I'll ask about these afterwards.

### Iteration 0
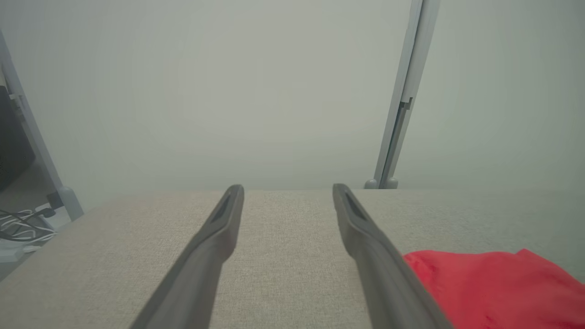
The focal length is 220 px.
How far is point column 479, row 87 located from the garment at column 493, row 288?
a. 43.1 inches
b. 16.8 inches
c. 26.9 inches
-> c
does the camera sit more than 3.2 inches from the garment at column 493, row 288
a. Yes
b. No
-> a
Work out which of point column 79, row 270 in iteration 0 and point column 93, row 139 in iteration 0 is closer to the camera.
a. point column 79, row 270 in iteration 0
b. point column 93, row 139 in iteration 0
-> a
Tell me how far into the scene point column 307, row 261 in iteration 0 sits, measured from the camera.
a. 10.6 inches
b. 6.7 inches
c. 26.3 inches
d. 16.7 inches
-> a

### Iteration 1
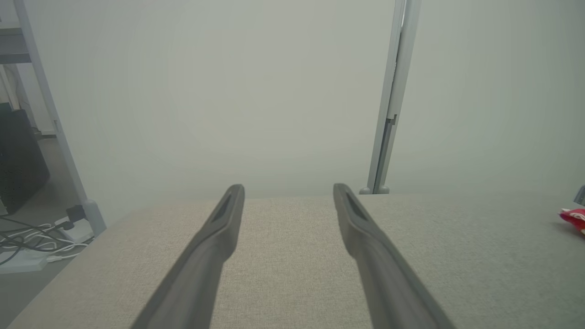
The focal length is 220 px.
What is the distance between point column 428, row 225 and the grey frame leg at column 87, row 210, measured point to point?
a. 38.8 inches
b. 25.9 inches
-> a
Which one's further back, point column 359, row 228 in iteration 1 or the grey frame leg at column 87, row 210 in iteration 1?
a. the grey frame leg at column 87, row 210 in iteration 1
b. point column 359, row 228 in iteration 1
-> a
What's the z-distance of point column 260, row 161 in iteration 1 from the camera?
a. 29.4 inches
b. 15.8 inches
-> a
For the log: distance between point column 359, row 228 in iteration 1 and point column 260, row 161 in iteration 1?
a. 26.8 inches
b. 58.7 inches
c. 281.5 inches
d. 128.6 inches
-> a
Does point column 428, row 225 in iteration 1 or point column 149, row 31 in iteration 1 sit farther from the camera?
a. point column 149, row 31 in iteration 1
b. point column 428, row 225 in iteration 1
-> a
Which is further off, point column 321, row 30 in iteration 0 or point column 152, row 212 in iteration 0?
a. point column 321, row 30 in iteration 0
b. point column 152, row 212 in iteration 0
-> a
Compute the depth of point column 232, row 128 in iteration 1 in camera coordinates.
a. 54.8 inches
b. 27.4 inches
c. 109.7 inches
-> b
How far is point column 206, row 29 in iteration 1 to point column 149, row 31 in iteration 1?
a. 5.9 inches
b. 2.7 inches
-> a
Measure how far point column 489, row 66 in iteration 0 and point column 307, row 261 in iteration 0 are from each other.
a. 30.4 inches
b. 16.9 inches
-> a
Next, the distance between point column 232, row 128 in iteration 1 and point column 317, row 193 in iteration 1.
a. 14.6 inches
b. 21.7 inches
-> a
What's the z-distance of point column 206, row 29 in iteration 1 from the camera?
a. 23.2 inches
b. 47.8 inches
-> a
